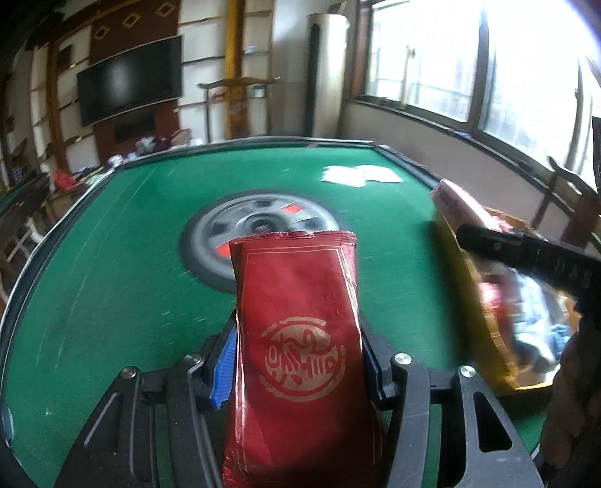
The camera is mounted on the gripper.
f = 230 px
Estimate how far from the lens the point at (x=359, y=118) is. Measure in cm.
That's 173.5 centimetres.

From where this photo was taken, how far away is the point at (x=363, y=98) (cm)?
Looks like 170.6 centimetres.

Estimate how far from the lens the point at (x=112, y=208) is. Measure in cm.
About 33.7 centimetres.

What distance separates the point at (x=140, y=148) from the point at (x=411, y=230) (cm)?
~251.2 centimetres

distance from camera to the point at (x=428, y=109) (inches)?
I'd say 45.3 inches.

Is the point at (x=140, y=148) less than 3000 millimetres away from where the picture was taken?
Yes

